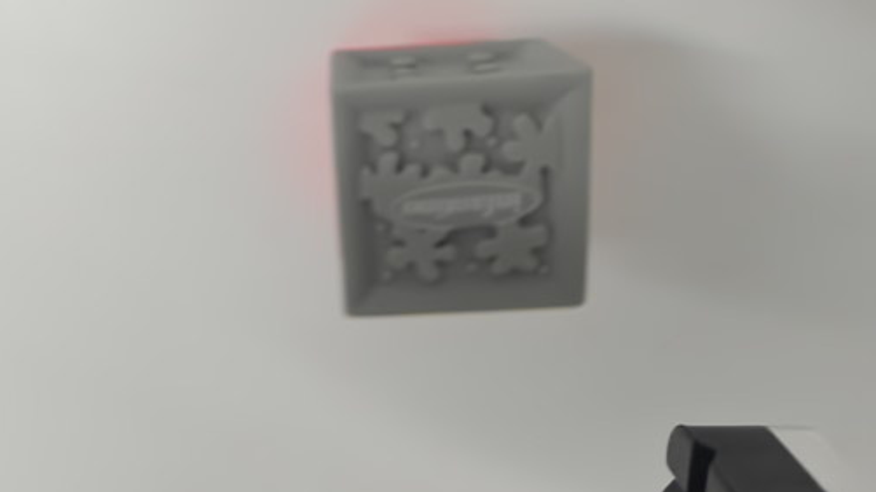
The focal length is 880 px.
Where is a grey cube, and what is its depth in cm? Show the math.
Pixel: (463, 140)
Edge pixels: (338, 183), (587, 171)
Size in pixels = √((587 - 338)² + (183 - 171)²) = 249 px
True size ≈ 5.5 cm
Distance = focal length × true size / size in pixels = 880 × 5.5 / 249 = 19.4 cm
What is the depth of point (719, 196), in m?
0.303
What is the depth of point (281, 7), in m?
0.286
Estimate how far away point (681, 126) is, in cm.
29.6
